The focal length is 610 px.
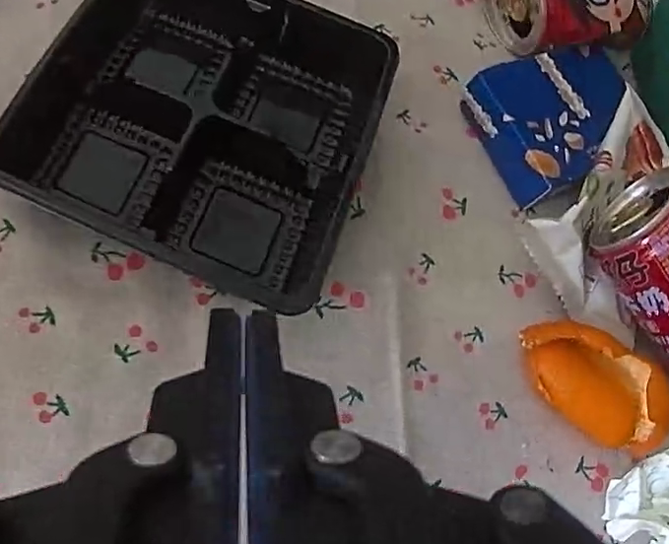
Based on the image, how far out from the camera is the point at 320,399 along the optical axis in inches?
3.92

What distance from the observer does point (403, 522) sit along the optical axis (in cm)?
7.2

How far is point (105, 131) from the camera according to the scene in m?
0.205

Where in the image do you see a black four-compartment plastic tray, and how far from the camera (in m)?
[188,128], 0.199 m

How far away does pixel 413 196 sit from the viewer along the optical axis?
237 millimetres

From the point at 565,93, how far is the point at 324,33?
11.5 centimetres

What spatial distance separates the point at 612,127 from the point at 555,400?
11.2 centimetres

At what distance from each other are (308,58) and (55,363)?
146 millimetres

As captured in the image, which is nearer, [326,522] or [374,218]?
[326,522]

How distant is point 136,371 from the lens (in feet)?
0.613

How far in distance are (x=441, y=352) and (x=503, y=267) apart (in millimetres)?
47

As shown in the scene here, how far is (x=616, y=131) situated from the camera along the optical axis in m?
0.229

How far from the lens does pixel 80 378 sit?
0.181 meters

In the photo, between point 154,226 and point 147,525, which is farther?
point 154,226

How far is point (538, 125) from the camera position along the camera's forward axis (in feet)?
0.783

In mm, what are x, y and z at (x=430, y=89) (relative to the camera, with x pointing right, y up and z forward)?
(44, 79, 258)

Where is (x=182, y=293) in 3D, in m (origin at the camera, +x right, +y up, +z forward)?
(-0.050, -0.008, 0.199)
